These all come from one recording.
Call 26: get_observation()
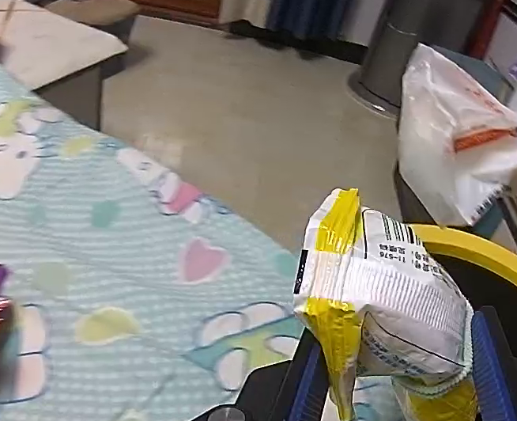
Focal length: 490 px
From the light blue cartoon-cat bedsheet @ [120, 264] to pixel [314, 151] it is 130.1 cm.
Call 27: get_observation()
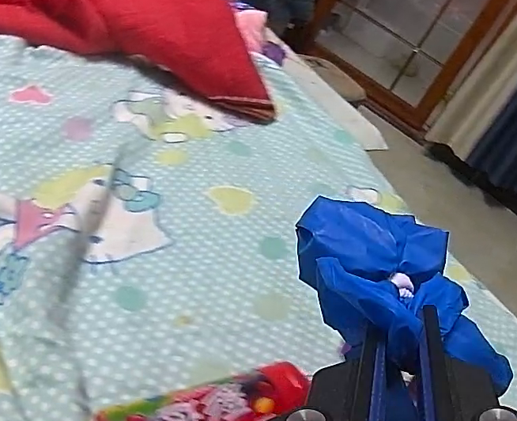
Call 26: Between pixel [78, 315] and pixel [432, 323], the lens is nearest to pixel [432, 323].
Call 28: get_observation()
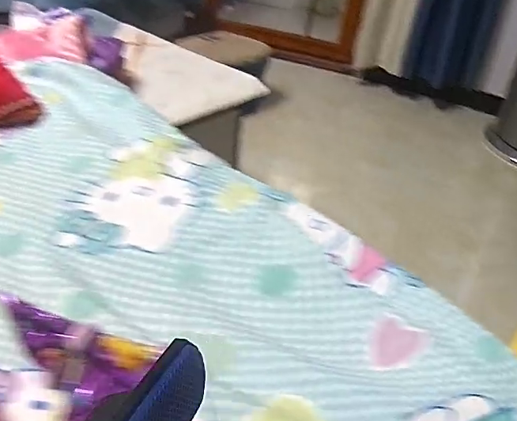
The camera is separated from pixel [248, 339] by 23.5 cm.
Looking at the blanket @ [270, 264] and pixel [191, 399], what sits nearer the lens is pixel [191, 399].
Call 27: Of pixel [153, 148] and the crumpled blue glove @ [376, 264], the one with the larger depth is pixel [153, 148].
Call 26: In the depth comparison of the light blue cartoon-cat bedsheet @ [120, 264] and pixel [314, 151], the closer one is the light blue cartoon-cat bedsheet @ [120, 264].
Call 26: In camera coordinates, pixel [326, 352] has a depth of 10.1 cm.
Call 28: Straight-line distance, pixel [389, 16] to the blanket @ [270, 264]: 188.5 cm.
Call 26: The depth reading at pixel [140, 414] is 21.1 cm.
